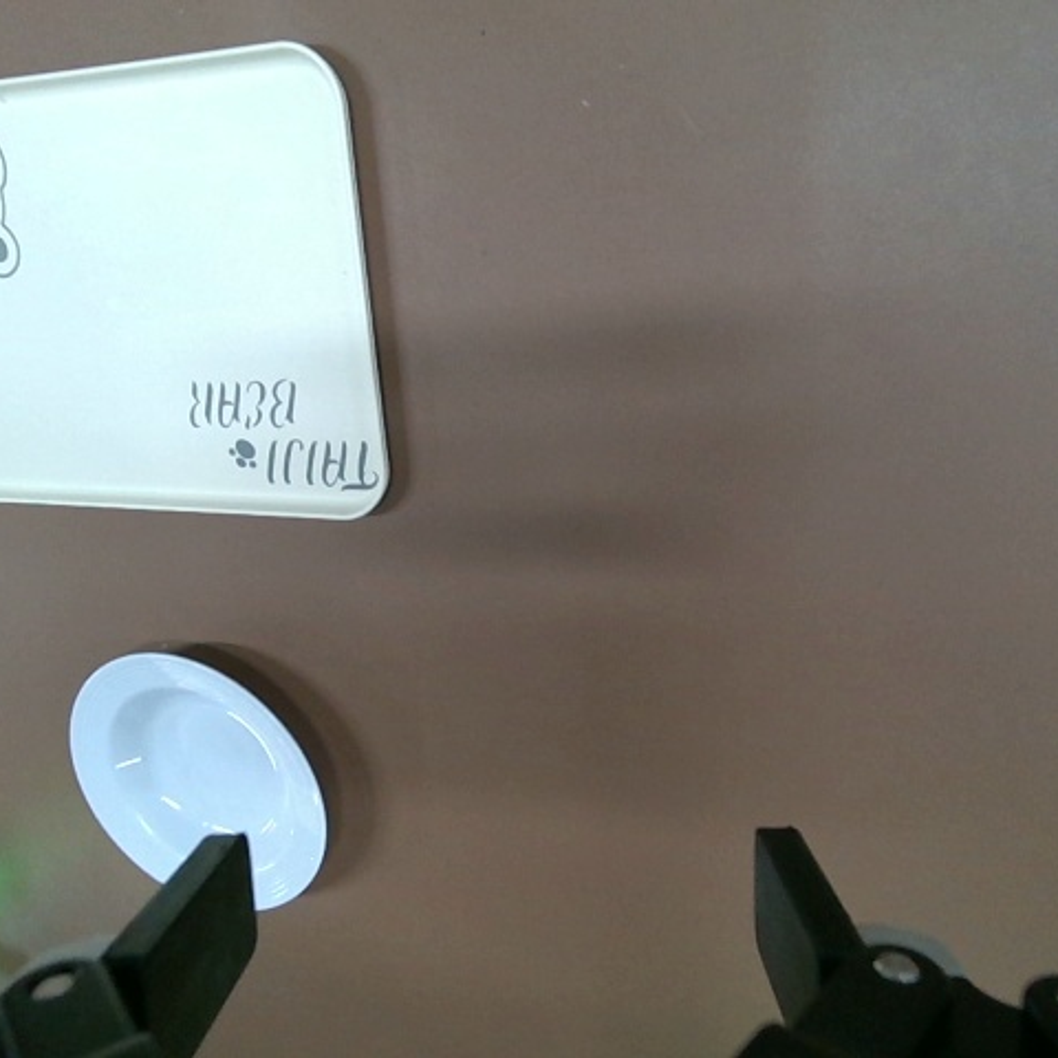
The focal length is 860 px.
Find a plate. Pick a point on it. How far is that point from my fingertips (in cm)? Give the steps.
Where the fingertips would meet: pixel (506, 843), depth ~ 16.4 cm
Plate: pixel (199, 776), depth ~ 64.4 cm
Ahead = object depth - fingertip depth = 64.4 - 16.4 = 48.0 cm
Right of the fingertips ~ -26.5 cm
Down from the fingertips ~ 12.6 cm
Total distance = sqrt(ahead**2 + right**2 + down**2) = sqrt(48.0**2 + (-26.5)**2 + 12.6**2) = 56.3 cm
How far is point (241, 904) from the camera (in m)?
0.145
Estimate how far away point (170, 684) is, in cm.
59.5
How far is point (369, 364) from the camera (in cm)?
50.0
